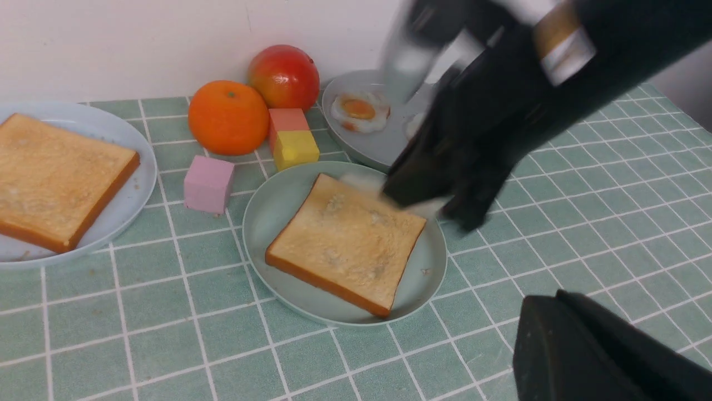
Prompt: Is it more than 10 inches from the camera to the red fruit at (283,77)? True or false?
Response: True.

Prompt: Estimate the camera's range to the pink-and-yellow block at (292,138). (Unit: inches)
Response: 19.4

Prompt: Find the distance between point (573,117) and the camera. (Unit: inches)
Response: 10.1

Prompt: What's the spatial distance between the pink-and-yellow block at (292,138) and the red fruit at (283,77)? (Unit: inches)
Response: 2.8

Prompt: Distance, point (340,241) to point (573,117)? (Unit: inches)
Response: 8.8

